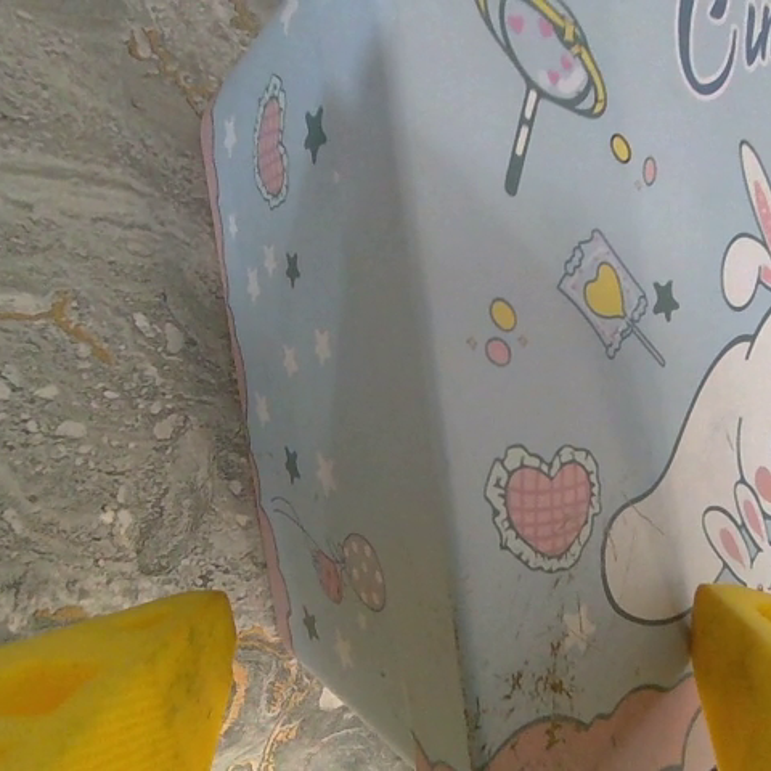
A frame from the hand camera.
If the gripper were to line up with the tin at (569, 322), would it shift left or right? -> right
